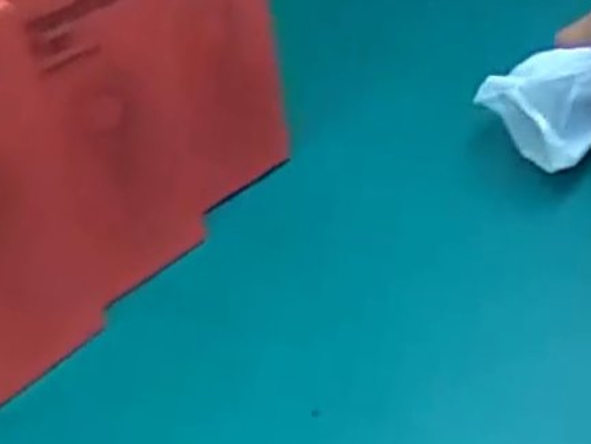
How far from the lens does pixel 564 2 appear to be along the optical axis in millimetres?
1070

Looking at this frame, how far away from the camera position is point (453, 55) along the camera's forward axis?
1.16m

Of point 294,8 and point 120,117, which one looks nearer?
point 120,117

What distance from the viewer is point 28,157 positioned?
0.44 metres

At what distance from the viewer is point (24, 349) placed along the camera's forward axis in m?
0.46

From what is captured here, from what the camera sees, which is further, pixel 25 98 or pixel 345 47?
pixel 345 47

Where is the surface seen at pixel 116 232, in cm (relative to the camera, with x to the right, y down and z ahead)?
(-9.3, 0.5, 50.5)

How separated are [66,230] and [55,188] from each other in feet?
0.08

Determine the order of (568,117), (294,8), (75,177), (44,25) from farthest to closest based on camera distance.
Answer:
(294,8), (568,117), (75,177), (44,25)

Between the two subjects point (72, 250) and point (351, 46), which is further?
point (351, 46)

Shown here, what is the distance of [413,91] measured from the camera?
1.22 m

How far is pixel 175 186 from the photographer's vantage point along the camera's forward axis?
1.756 feet

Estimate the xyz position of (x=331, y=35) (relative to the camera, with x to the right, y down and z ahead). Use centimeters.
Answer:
(4.3, -22.2, 113.3)

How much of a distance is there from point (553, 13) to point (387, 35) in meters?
0.19

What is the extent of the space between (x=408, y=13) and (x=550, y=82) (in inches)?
21.96

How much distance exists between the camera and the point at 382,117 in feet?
4.06

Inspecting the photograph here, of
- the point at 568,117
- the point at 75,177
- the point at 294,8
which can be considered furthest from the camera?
the point at 294,8

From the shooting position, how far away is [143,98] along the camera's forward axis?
50.3cm

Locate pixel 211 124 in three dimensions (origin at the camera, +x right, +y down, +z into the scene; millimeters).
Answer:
(-47, -55, 543)

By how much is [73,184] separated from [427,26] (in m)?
0.72

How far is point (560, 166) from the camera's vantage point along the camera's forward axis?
22.03 inches

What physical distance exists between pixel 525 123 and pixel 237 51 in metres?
0.17

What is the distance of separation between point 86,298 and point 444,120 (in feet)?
2.77
